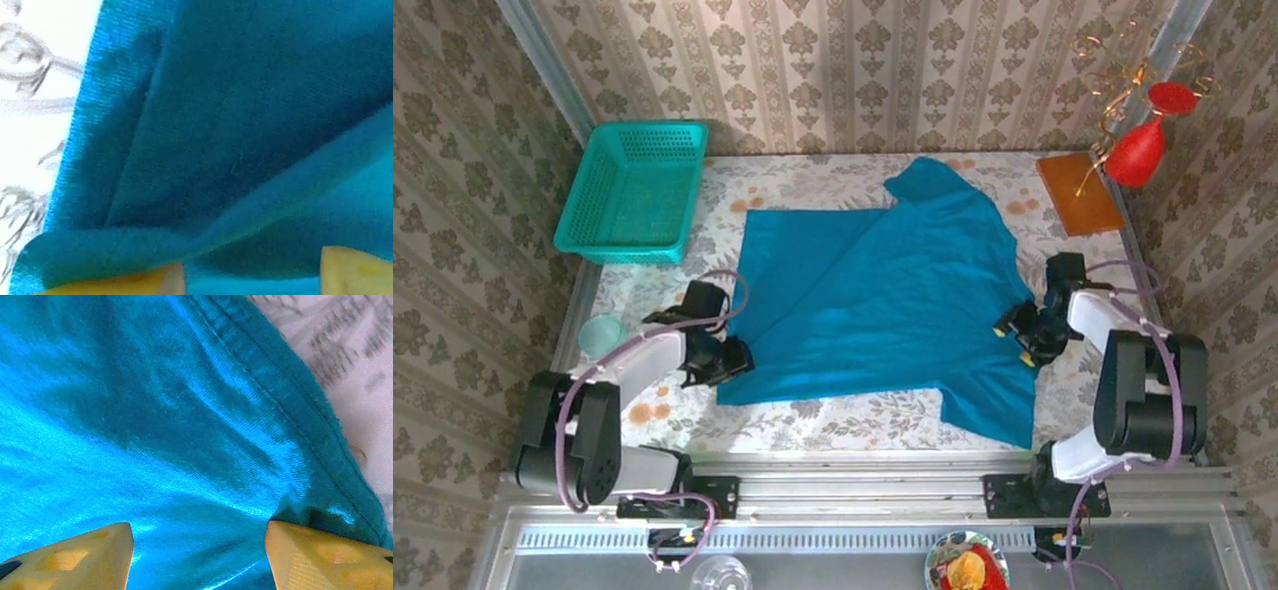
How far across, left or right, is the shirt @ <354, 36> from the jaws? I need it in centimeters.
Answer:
Right by 1.9 centimeters
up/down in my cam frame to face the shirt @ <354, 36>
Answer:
Up
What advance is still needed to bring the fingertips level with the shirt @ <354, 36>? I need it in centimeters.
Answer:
~1.2 centimeters
